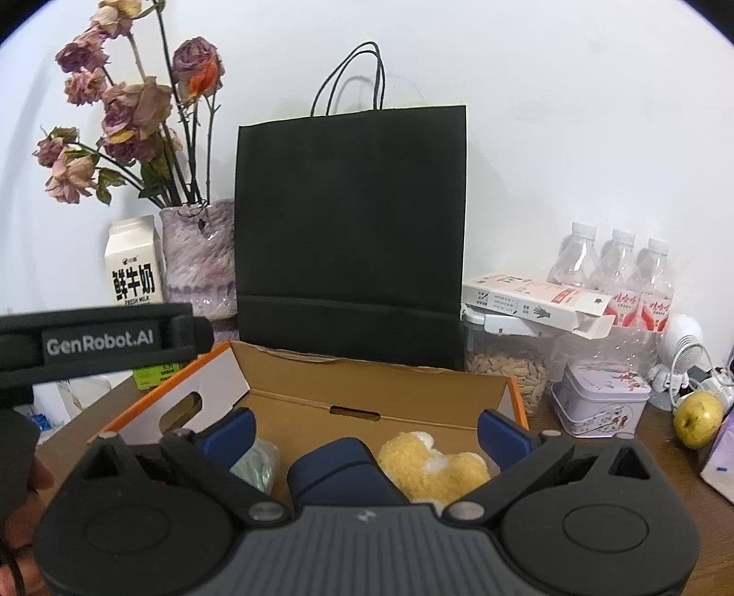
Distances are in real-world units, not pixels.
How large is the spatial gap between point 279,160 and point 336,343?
0.675 feet

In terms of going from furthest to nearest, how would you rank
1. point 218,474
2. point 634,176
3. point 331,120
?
point 634,176 → point 331,120 → point 218,474

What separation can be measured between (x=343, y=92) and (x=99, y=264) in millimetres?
612

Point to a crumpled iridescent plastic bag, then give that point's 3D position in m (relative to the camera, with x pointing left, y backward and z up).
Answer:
(257, 463), at (0.084, -0.235, -0.101)

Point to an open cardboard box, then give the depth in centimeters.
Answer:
(376, 390), 35.7 centimeters

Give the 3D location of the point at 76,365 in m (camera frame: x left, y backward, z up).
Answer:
(0.089, -0.074, -0.011)

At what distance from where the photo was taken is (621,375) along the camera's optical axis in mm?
318

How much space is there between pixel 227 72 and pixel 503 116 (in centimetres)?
40.4

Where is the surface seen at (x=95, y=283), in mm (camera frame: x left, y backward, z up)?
(618, -583, 105)

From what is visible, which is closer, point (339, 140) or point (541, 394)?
point (339, 140)

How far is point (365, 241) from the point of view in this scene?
320 millimetres

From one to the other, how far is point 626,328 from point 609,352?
3.9 cm

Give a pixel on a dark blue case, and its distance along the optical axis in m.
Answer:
[340,472], 0.220 m

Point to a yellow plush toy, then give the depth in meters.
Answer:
(431, 468), 0.222 meters

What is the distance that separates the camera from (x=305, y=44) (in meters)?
0.343

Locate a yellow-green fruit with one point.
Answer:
(697, 420)

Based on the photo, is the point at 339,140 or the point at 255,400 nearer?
the point at 339,140

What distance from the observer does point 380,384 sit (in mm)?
352

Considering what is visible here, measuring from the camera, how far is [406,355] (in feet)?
1.140

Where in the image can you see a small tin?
[601,399]

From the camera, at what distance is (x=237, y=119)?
40.3cm

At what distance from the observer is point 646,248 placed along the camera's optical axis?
338 mm

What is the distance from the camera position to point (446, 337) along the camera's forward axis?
12.97 inches
